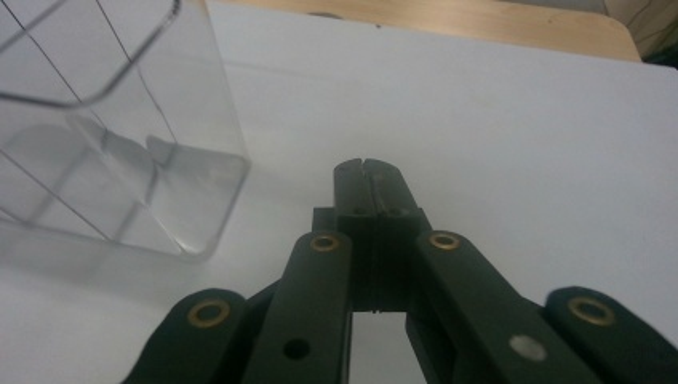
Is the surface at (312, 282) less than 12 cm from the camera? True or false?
True
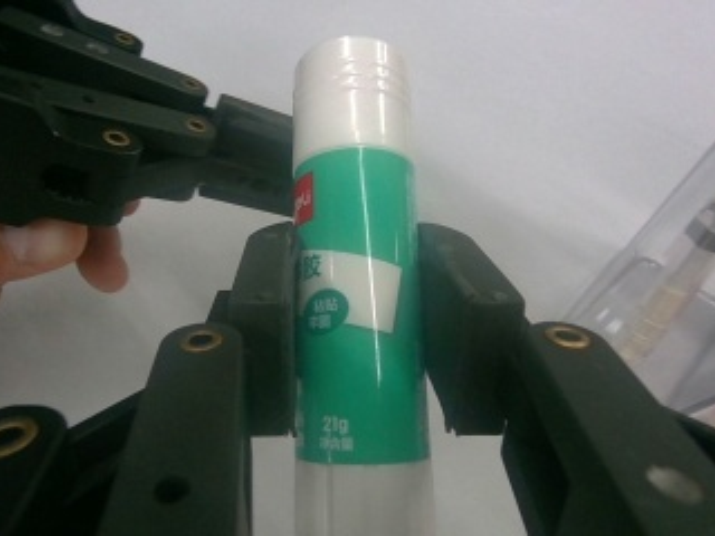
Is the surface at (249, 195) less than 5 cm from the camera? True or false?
False
